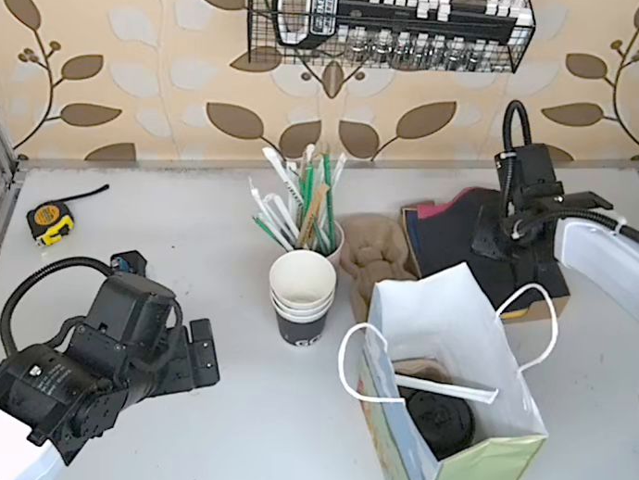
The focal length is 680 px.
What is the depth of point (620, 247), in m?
0.636
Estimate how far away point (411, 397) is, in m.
0.808
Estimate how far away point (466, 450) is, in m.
0.633
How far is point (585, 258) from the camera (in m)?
0.672
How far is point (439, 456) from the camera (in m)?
0.626
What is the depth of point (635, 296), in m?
0.597
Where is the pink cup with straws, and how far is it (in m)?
(308, 220), 0.931 m
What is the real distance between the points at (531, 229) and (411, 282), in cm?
13.9
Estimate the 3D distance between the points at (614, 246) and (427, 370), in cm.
33.7
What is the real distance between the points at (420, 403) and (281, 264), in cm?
25.8
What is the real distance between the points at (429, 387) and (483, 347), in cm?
8.6
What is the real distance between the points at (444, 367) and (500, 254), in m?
0.168
